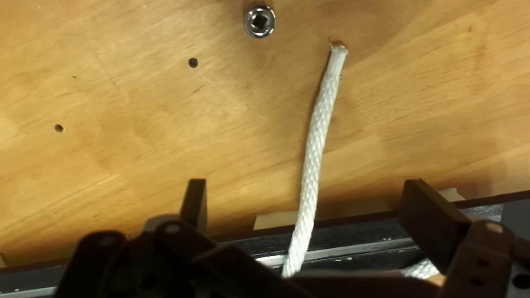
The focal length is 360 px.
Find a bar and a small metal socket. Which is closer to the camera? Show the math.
Bar: at (356, 234), depth ~ 36.8 cm
Small metal socket: at (260, 21), depth ~ 31.4 cm
Depths: 31.4 < 36.8
Closer to the camera: small metal socket
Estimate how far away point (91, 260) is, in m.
0.099
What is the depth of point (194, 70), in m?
0.357
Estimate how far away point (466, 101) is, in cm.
36.2
